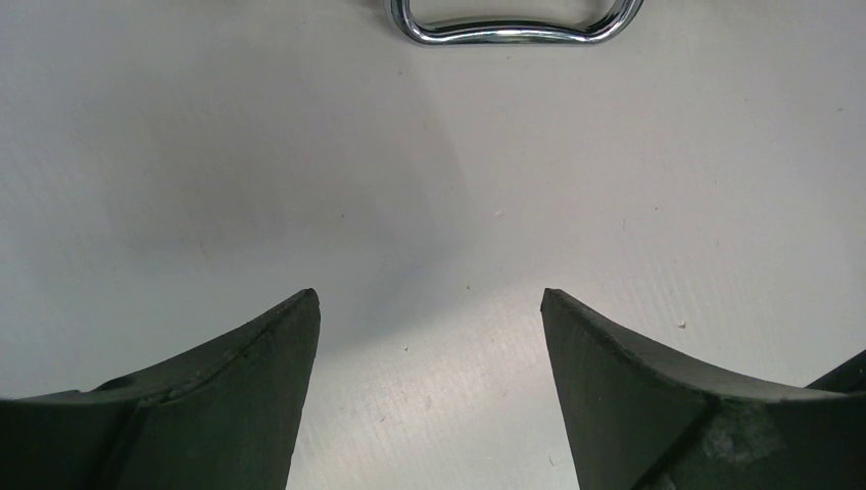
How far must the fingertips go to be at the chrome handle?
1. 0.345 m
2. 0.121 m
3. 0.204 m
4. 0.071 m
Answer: 2
